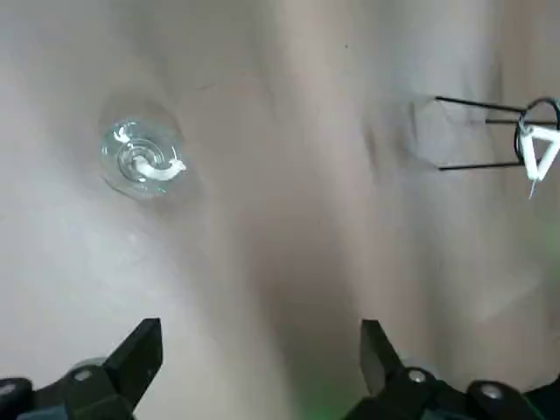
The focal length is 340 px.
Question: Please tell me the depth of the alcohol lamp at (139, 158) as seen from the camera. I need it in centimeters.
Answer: 37.3 cm

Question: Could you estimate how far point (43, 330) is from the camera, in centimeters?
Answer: 38.4 cm

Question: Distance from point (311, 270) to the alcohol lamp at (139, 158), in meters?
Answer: 0.276 m

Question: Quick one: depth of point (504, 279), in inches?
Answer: 26.6 in

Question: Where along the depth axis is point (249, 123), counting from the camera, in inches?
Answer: 16.0 in

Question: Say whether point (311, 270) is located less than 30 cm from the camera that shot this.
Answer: Nope

